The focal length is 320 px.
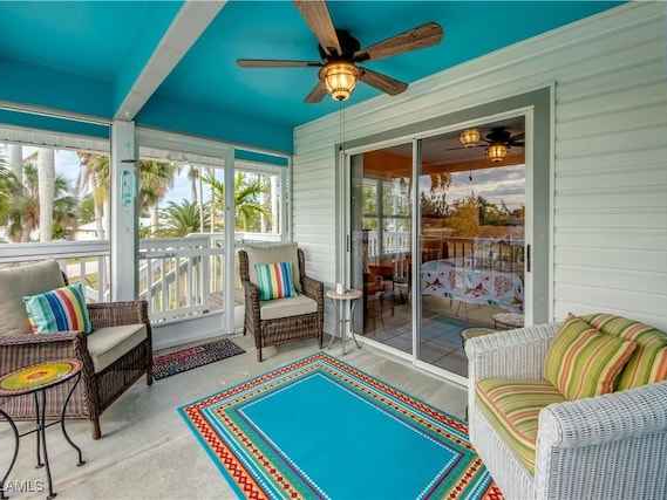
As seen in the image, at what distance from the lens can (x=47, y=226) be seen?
11.8ft

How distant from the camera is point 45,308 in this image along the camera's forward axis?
2.22m

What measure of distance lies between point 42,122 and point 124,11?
1673 mm

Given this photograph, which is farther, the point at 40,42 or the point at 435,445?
the point at 40,42

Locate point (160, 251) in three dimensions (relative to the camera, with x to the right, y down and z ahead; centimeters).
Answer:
(-194, 1, 364)

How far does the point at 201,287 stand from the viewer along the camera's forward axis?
409cm

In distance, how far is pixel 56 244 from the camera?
3329mm

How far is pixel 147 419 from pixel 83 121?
2.72 metres

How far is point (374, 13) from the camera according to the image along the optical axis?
2.06 metres

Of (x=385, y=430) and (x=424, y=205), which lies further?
(x=424, y=205)

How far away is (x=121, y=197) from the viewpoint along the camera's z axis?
3206 mm

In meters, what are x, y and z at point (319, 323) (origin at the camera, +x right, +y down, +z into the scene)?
(-0.15, 0.82, 3.59)

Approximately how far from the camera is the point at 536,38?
229 cm

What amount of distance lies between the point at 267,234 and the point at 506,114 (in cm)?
394

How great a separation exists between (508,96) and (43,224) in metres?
4.73

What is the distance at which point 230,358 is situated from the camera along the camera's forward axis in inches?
131

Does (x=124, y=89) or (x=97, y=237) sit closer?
(x=124, y=89)

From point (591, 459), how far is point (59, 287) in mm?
3380

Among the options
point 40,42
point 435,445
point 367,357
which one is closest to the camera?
point 435,445

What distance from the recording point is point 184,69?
2782 mm

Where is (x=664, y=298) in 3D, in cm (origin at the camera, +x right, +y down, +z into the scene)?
(192, 28, 184)

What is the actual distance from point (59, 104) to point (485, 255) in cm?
392

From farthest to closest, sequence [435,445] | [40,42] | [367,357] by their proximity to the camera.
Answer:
[367,357]
[40,42]
[435,445]
